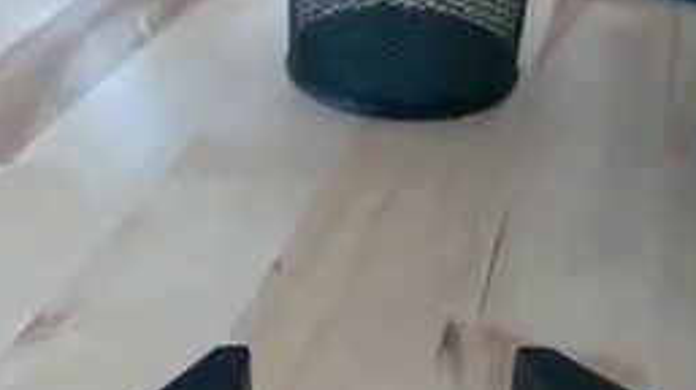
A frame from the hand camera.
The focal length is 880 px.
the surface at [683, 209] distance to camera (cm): 25
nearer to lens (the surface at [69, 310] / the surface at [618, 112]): surface at [69, 310]
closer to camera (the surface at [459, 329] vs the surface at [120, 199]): surface at [459, 329]
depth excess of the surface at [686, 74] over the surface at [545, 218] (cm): 8
